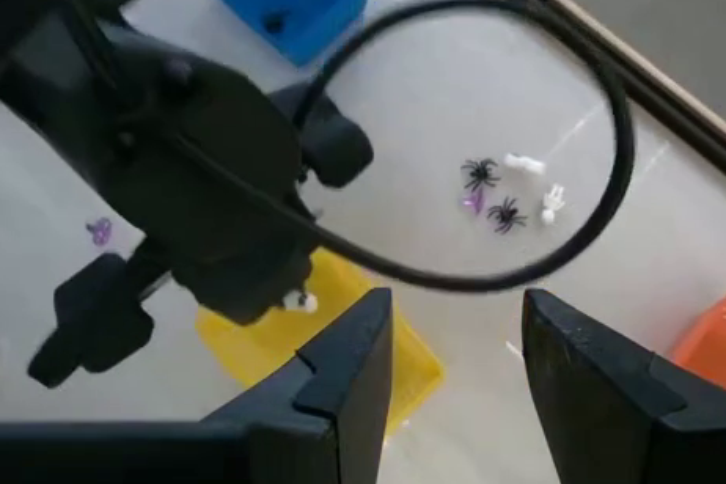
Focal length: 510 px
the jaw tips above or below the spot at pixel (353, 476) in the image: above
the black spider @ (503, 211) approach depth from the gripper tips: 32cm
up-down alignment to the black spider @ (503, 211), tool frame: 8cm down
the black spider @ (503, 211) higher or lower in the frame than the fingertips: higher
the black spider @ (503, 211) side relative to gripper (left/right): right
